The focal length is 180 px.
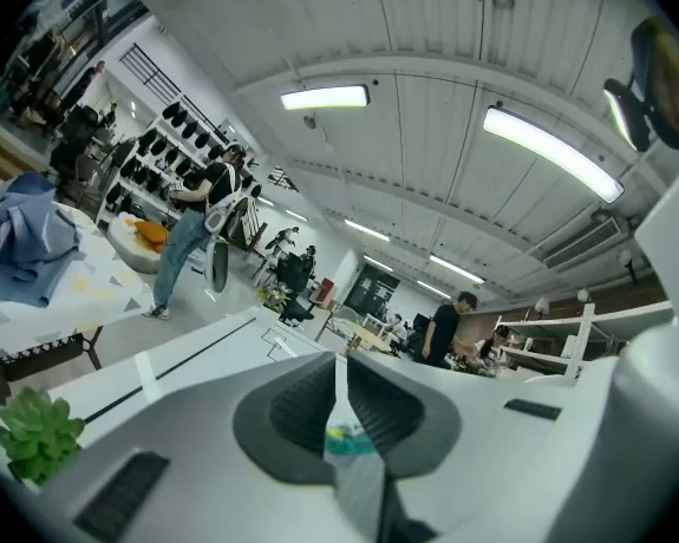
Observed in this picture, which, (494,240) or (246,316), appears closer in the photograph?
(246,316)

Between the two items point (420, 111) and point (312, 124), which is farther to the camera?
point (312, 124)

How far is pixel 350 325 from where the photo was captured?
196.4 centimetres

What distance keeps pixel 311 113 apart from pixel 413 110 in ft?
4.999

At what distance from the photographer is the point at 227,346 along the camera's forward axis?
0.350 meters

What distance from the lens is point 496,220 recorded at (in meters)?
1.975

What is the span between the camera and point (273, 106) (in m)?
2.195

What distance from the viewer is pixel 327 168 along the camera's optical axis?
3.284 m

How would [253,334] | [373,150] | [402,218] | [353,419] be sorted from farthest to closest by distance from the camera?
[402,218] → [373,150] → [253,334] → [353,419]

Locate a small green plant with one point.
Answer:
(37, 431)

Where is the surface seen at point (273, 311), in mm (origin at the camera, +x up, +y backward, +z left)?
(-134, -576, 222)

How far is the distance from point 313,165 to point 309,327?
3.297 m

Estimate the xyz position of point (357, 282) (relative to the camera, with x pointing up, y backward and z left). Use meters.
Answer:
(-0.327, -5.156, -0.512)

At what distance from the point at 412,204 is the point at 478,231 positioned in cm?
108.3

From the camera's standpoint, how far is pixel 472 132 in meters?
1.212

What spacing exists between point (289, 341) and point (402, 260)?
4682mm

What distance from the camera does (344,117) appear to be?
191.6 cm

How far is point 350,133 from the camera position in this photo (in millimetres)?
2158
